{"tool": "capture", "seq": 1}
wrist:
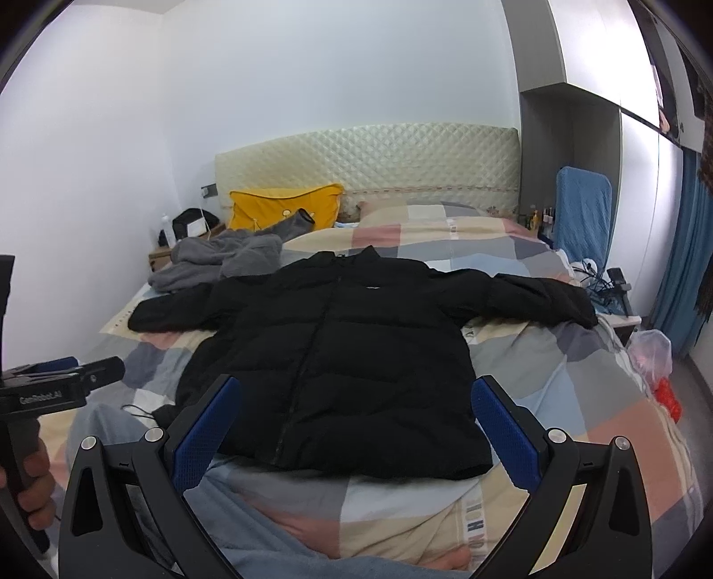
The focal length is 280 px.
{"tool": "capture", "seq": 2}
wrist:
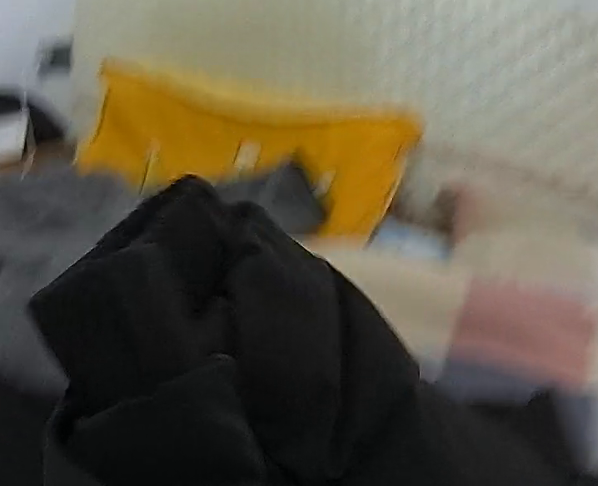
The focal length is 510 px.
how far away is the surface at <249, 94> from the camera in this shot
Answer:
0.951 metres
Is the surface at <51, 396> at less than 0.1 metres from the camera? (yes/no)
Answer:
no
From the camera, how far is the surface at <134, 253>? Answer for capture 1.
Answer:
1.244 metres
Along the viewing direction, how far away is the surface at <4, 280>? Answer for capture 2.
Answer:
0.414 metres
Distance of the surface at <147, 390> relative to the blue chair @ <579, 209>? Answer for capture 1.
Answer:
1.570 metres
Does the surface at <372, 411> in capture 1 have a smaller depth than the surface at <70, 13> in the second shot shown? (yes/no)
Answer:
yes
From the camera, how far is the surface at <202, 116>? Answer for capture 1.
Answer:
1.265 metres
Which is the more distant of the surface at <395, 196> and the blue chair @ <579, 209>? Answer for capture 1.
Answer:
the surface at <395, 196>
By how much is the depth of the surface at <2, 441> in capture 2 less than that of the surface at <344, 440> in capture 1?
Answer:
0.042 metres
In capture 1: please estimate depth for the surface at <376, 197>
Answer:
1.328 metres
